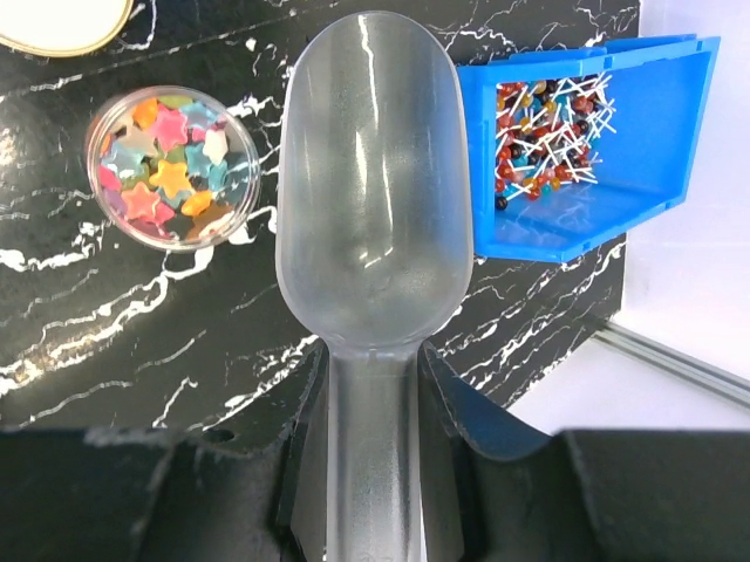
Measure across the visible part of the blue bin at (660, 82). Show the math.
Physical size ≈ 16.0 cm
Opposite edges: (588, 48), (606, 241)
Size in the image = √((606 − 588)² + (241 − 48)²) = 194 px
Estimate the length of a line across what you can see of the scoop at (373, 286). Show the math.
Physical size ≈ 5.1 cm
Opposite edges: (280, 286), (466, 286)
Size in the image = 466 − 280 = 186 px
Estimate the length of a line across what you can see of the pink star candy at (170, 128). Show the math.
Physical size ≈ 2.4 cm
Opposite edges: (161, 148), (179, 111)
Size in the image = √((179 − 161)² + (148 − 111)²) = 41 px
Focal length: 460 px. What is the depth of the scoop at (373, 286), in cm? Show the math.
Distance from the camera = focal length × physical size / size in the image = 460 × 5.1 / 186 = 12.6 cm
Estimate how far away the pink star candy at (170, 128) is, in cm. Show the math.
Distance from the camera = focal length × physical size / size in the image = 460 × 2.4 / 41 = 26.9 cm
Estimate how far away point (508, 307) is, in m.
0.55
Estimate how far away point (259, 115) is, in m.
0.31
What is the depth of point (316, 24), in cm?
30.8
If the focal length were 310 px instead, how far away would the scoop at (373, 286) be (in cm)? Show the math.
Distance from the camera = focal length × physical size / size in the image = 310 × 5.1 / 186 = 8.5 cm
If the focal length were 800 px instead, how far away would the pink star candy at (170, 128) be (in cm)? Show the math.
Distance from the camera = focal length × physical size / size in the image = 800 × 2.4 / 41 = 46.8 cm
